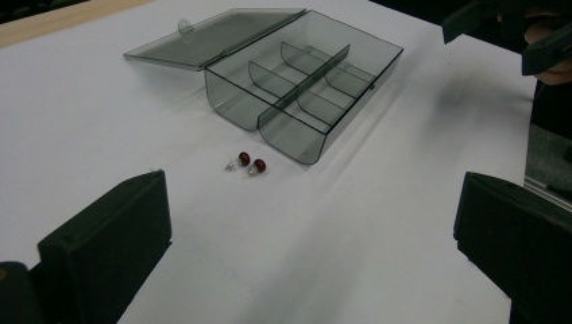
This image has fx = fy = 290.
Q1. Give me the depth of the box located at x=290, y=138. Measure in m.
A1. Its depth is about 0.240 m.

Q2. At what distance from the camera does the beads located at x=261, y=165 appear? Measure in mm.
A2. That's 240 mm.

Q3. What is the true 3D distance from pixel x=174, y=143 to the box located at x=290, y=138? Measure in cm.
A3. I get 10.1 cm.

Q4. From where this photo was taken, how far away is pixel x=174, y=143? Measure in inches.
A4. About 10.0 in from the camera.

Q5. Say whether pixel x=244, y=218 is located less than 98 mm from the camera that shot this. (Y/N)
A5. N.

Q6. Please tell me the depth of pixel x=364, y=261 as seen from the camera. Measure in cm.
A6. Roughly 20.8 cm.

